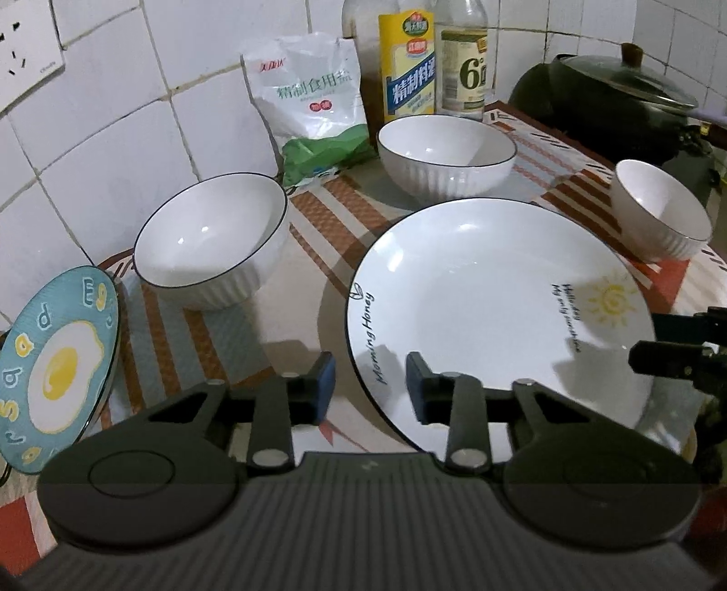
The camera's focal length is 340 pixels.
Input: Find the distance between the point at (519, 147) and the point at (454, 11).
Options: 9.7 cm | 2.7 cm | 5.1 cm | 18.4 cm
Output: 18.4 cm
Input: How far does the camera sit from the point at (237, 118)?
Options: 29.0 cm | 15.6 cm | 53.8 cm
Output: 29.0 cm
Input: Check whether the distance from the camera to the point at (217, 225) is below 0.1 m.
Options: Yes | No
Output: No
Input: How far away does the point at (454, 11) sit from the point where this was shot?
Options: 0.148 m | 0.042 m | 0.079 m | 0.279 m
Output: 0.279 m
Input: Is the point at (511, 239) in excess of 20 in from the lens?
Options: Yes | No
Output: No
